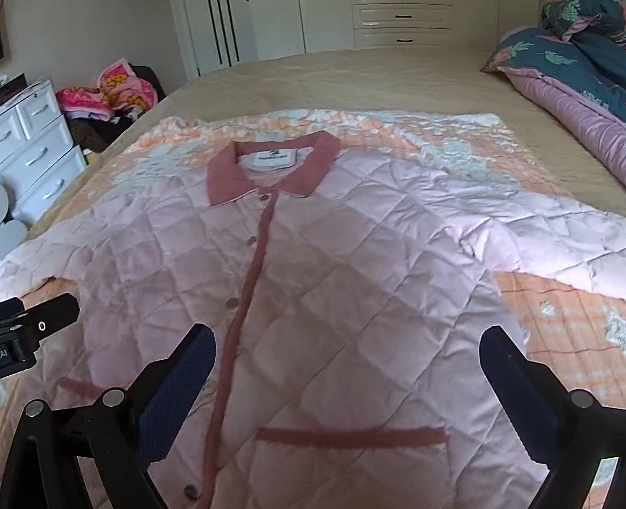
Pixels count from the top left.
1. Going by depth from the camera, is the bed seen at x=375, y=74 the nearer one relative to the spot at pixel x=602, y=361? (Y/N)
N
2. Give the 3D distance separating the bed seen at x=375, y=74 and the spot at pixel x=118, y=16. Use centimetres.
approximately 236.5 centimetres
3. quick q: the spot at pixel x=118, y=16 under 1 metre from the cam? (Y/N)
N
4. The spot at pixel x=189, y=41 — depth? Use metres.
approximately 2.709 metres
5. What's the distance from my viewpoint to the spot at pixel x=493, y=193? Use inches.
approximately 14.8 inches
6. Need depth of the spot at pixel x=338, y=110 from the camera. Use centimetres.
approximately 68.9 centimetres
